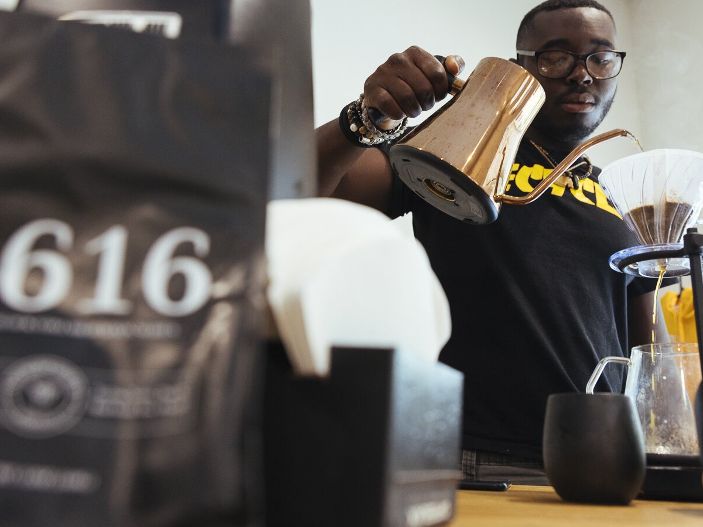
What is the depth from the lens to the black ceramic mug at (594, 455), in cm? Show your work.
Edges: (594, 393), (594, 503)
True span across the view ~ 7.7 cm
Span in pixels = 503 - 393 = 110 px
Focal length ~ 700 px
Distance = focal length * true span / span in pixels = 700 * 7.7 / 110 = 49.0 cm
